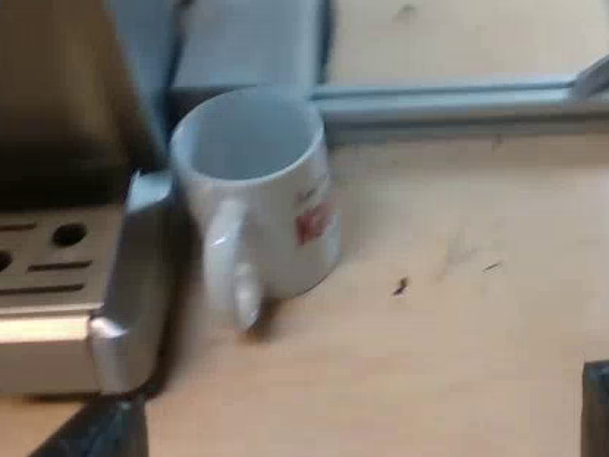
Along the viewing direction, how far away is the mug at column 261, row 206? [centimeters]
About 46.5 cm.
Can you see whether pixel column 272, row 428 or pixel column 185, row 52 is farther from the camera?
Pixel column 185, row 52.
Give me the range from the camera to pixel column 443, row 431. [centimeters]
About 44.5 cm.
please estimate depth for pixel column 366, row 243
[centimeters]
About 54.6 cm.
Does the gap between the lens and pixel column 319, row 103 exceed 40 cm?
Yes.
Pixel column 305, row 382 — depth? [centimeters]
About 47.7 cm.
